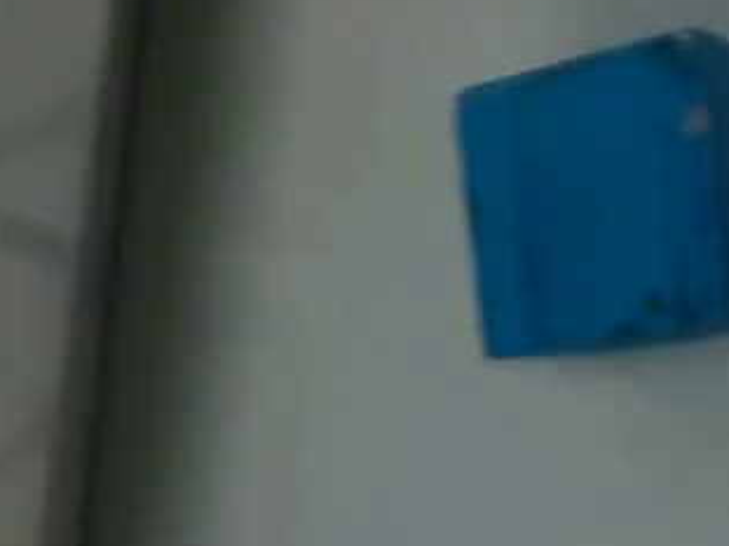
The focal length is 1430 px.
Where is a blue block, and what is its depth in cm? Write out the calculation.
Location: (634, 174)
Edge pixels: (617, 50), (656, 342)
Apparent size = sqrt((656 - 617)**2 + (342 - 50)**2) = 295 px
True size ~ 5.1 cm
Distance = focal length * true size / apparent size = 1430 * 5.1 / 295 = 24.7 cm
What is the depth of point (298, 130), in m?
0.351
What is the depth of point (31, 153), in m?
0.272
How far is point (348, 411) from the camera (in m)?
0.353
